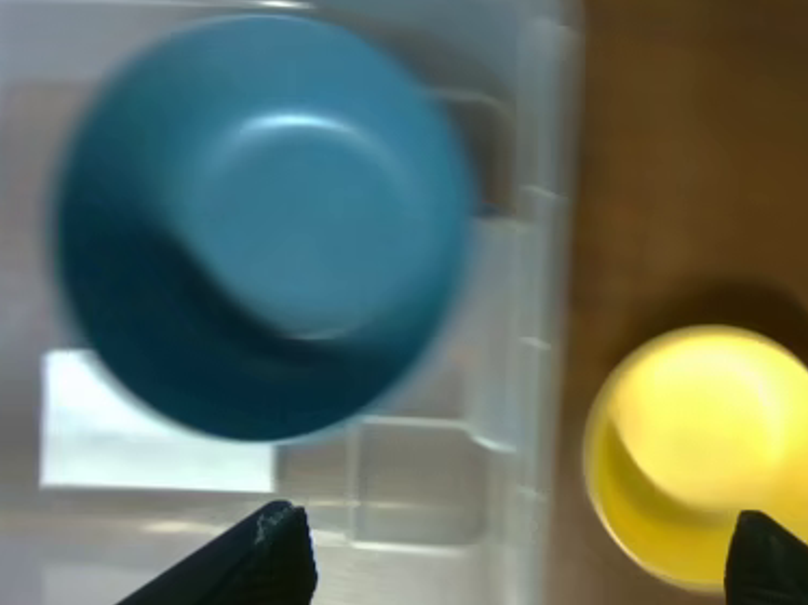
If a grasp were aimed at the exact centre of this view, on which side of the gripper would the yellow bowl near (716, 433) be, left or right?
Right.
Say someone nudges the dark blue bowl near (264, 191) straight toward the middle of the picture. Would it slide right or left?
Right.
